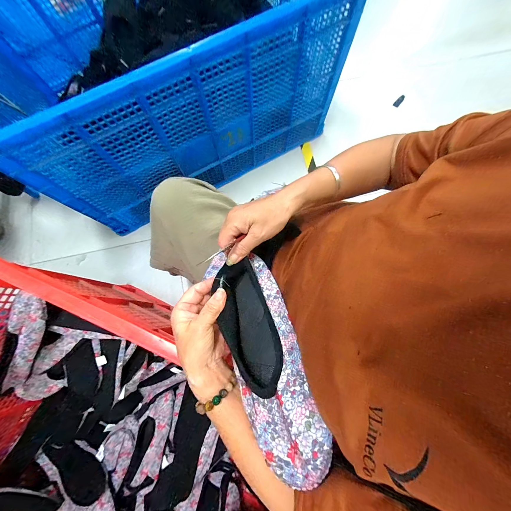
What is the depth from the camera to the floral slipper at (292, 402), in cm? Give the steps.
Opposite edges: (222, 251), (307, 490)
True span across the view ≈ 29.4 cm
Apparent span = sqrt((307 - 222)^2 + (490 - 251)^2) = 254 px
Focal length ≈ 230 px
Distance from the camera = focal length * true span / apparent span = 230 * 29.4 / 254 = 26.6 cm
